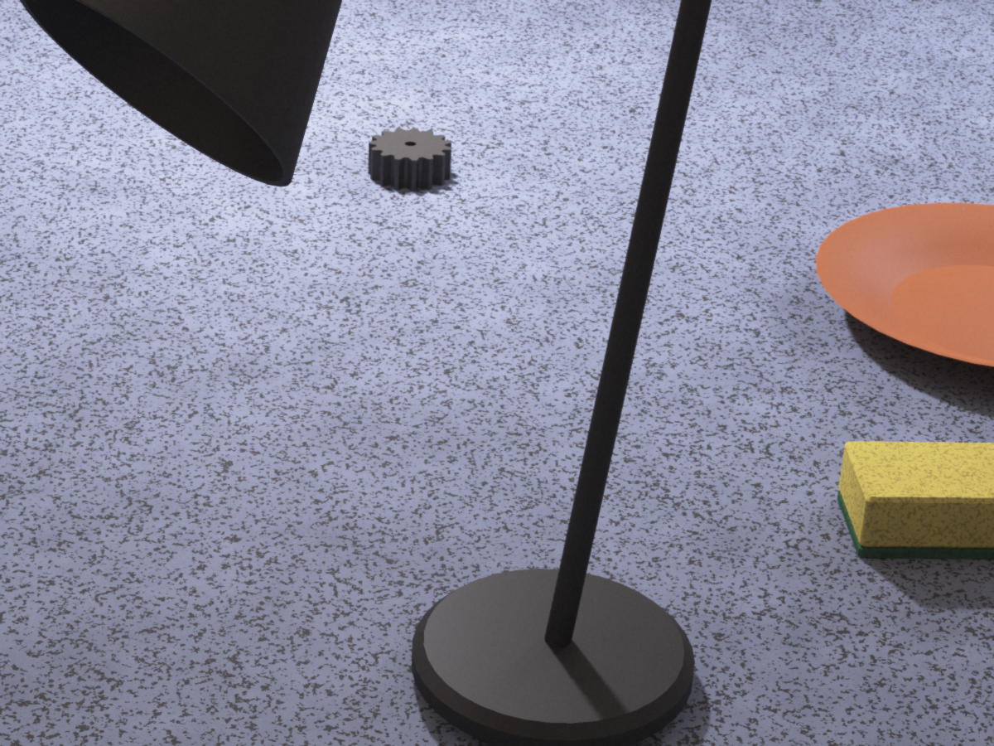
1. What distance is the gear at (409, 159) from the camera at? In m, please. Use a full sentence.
The camera sees the gear at (409, 159) at a depth of 1.42 m.
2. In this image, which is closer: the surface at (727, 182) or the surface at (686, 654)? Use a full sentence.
Looking at the surface at (727, 182) and the surface at (686, 654), the camera sits closer to the surface at (686, 654).
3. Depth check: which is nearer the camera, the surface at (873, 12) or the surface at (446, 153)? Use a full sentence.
Comparing the surface at (873, 12) with the surface at (446, 153), the nearer to the camera is the surface at (446, 153).
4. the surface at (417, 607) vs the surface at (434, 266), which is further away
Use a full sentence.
Given the surface at (417, 607) and the surface at (434, 266), the farther one from the lens is the surface at (434, 266).
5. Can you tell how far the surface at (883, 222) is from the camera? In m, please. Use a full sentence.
The range from the camera to the surface at (883, 222) is 1.37 m.
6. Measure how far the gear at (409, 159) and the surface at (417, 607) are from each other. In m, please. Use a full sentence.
The distance separating the gear at (409, 159) and the surface at (417, 607) is roughly 0.47 m.
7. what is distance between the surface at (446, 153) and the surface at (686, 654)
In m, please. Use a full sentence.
In the real scene, the surface at (446, 153) and the surface at (686, 654) are separated by 0.55 m, point to point.
